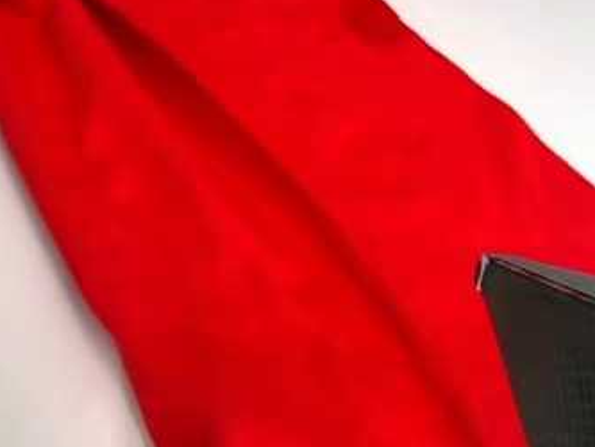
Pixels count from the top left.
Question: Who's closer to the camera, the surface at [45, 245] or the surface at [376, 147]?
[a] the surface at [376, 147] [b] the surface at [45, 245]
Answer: [b]

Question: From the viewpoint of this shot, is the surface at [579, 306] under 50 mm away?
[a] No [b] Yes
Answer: [a]

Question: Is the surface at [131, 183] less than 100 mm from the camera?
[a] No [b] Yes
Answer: [a]

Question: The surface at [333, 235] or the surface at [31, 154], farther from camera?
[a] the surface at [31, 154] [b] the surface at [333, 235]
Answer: [b]

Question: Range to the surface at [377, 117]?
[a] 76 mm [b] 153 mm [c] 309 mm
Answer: [c]

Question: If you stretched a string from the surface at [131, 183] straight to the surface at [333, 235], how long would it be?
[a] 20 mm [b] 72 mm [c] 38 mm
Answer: [b]

